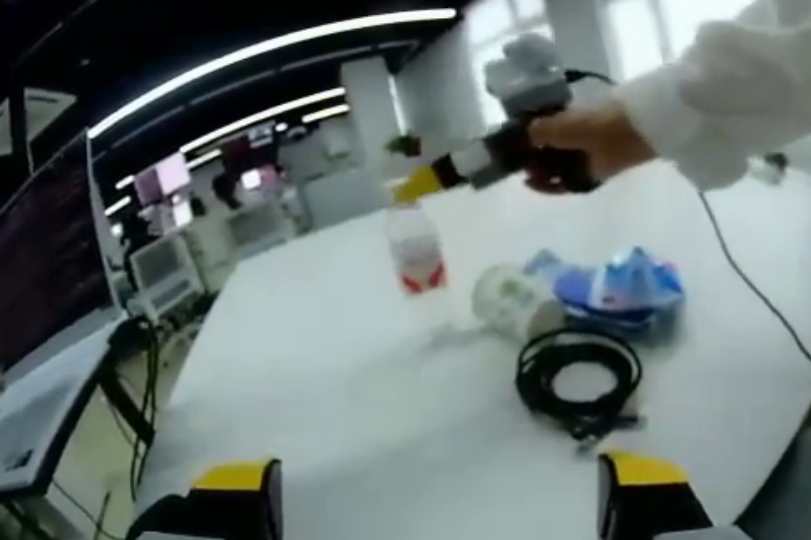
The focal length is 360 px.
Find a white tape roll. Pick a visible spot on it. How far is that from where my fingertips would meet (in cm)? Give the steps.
Where the fingertips would meet: pixel (422, 447), depth ≈ 12.4 cm
White tape roll: pixel (505, 300), depth ≈ 34.2 cm
Ahead = object depth - fingertip depth = 34.2 - 12.4 = 21.8 cm
Right of the fingertips ≈ 7.7 cm
Down from the fingertips ≈ -6.0 cm
Straight-line distance = √(ahead² + right² + down²) = √(21.8² + 7.7² + (-6.0)²) = 23.9 cm
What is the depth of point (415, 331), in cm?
42.6
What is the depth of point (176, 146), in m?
4.09
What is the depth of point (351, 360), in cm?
40.3
